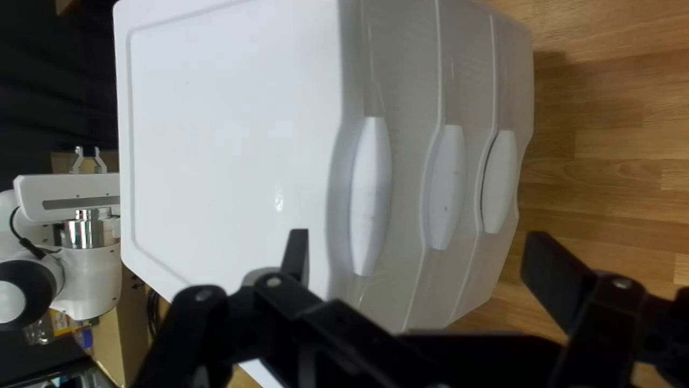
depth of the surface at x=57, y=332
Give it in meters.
1.364

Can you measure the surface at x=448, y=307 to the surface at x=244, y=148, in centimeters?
21.3

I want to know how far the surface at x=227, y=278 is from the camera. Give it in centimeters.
29.3

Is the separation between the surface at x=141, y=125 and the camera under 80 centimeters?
yes

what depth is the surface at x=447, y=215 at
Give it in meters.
0.269

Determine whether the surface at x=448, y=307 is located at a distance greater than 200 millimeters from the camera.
yes

